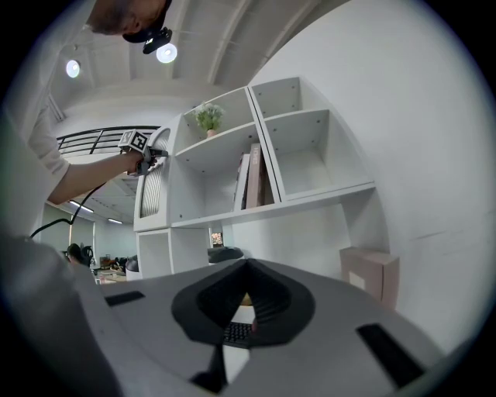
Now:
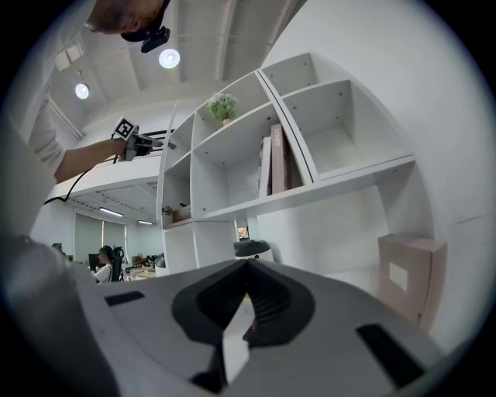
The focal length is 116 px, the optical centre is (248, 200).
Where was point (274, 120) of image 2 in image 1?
[255, 139]
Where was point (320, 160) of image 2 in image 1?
[293, 178]
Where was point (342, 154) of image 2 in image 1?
[313, 174]
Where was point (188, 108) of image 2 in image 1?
[175, 107]
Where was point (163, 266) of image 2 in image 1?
[136, 270]
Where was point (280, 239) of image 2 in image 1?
[252, 247]
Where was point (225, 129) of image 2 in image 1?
[208, 141]
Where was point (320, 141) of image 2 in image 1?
[295, 161]
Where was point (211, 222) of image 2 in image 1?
[187, 229]
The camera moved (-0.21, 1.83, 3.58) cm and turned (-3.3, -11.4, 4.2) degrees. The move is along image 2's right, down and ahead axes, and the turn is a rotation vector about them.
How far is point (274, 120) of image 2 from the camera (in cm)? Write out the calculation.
Same point in image 1: (255, 139)
Lens distortion: too large to triangulate
Depth ≈ 38.9 cm
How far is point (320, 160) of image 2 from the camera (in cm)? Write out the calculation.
Same point in image 1: (293, 178)
Lens distortion: too large to triangulate
Depth ≈ 44.4 cm
